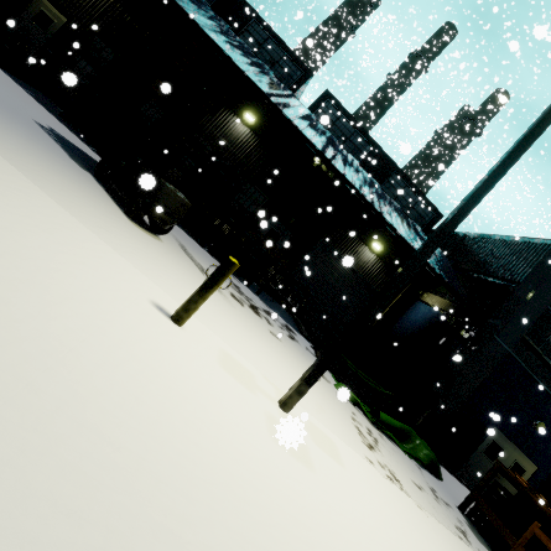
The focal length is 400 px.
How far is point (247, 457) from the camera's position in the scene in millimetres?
4107

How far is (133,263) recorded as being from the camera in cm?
706

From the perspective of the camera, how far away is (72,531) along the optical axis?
2183 mm

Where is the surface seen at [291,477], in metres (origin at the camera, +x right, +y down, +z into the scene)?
(0.21, 2.17, 4.44)

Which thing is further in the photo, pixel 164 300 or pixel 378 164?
pixel 378 164

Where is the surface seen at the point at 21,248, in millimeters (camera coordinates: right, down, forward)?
(-2438, -287, 4200)

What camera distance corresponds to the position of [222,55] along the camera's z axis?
1373cm

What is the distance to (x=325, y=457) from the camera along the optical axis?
5.73 metres

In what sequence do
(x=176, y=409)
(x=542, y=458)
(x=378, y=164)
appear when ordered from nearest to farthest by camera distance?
1. (x=176, y=409)
2. (x=542, y=458)
3. (x=378, y=164)

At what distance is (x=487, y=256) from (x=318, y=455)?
17.4 m

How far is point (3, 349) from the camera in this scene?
9.41 ft

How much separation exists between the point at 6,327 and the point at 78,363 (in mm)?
553

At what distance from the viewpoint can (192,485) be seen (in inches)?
123

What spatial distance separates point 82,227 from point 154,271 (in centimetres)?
172

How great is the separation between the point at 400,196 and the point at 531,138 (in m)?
19.3

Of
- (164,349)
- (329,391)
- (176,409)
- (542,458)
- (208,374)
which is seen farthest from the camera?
(542,458)

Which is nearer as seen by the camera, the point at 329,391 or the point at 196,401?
the point at 196,401

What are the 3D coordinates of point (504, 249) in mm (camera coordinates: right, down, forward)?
(11417, -1307, 18373)

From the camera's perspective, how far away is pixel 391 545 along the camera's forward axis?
16.2 feet

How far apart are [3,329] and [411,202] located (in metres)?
24.5

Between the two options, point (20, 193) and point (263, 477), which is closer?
point (263, 477)

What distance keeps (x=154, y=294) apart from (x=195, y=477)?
10.7ft

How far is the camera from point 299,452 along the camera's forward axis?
16.9 ft
